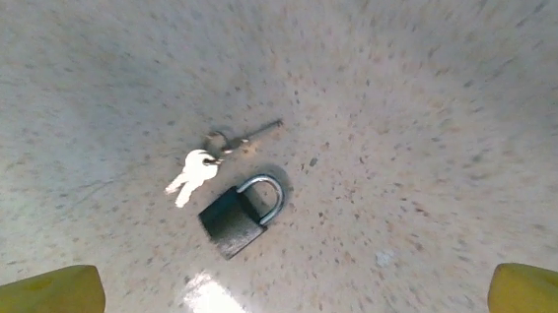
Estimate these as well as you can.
To push the glare-whitened keys seen at <194, 171> aside, should the gripper travel along the left or right part of the frame?
Answer: Left
If you counted objects on each side of the photo's vertical midline, which side's count, left or right, would leave out the glare-whitened keys seen at <194, 171>?
Answer: Right
